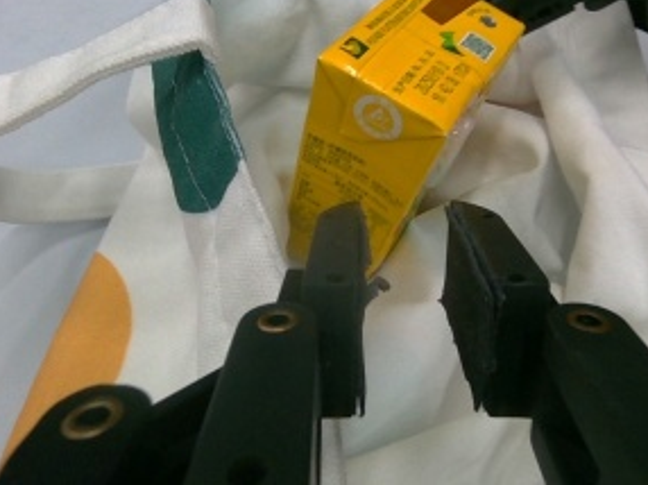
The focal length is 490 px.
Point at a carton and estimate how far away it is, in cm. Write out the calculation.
Position in the image: (399, 112)
Endpoints: (313, 83), (441, 161)
Size in the image = √((441 - 313)² + (161 - 83)²) = 150 px
Physical size ≈ 4.0 cm
Distance = focal length × physical size / size in the image = 490 × 4.0 / 150 = 13.1 cm
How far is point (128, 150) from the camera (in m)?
0.238
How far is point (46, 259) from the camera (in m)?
0.205
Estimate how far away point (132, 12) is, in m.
0.291
